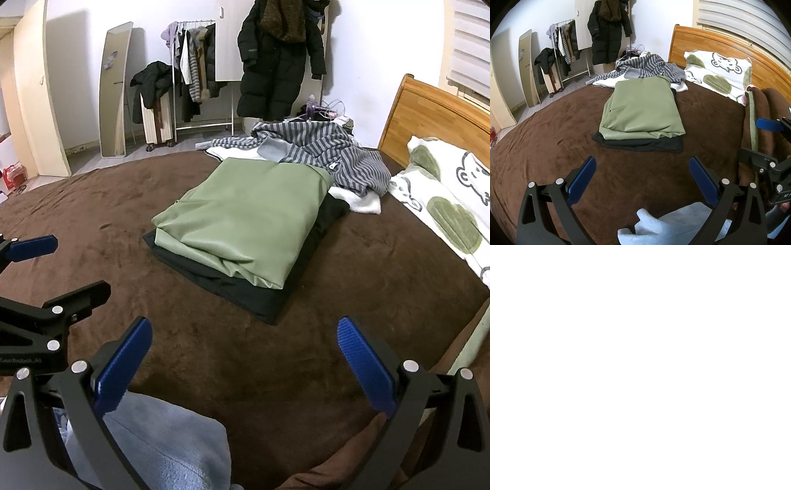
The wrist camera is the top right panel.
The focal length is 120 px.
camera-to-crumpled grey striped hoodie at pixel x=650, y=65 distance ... 64.5 centimeters.
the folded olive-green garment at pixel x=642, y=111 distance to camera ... 34.7 centimeters.
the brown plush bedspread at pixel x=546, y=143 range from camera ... 36.6 centimeters.
